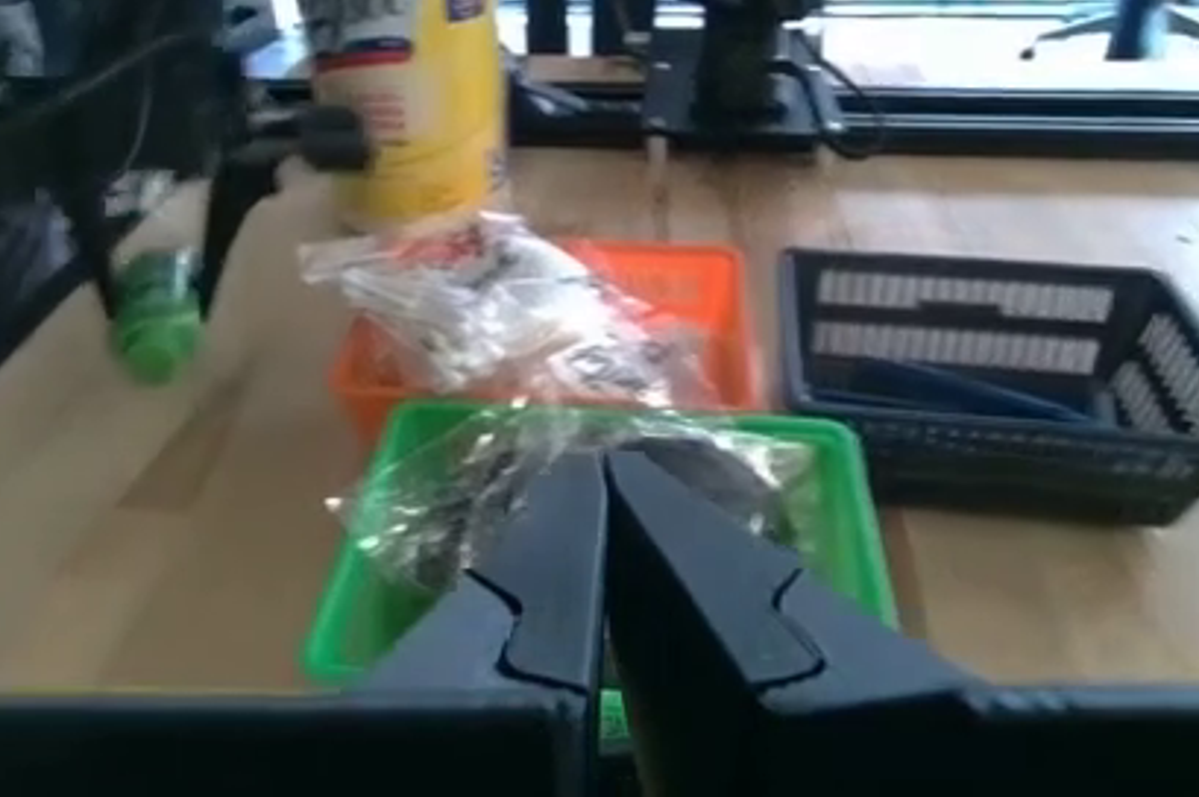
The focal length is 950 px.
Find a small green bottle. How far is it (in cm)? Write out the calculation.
Pixel: (156, 320)
Edges: (115, 316), (200, 316)
Size in the image = 200 − 115 = 85 px
Real size ≈ 3.7 cm
Depth = focal length × real size ÷ size in the image = 950 × 3.7 ÷ 85 = 41.4 cm
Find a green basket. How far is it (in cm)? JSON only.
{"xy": [370, 610], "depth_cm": 27.7}
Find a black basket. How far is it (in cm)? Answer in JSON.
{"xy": [1053, 394], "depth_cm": 40.3}
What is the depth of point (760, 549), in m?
0.078
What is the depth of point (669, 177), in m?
0.601
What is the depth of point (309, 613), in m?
0.326
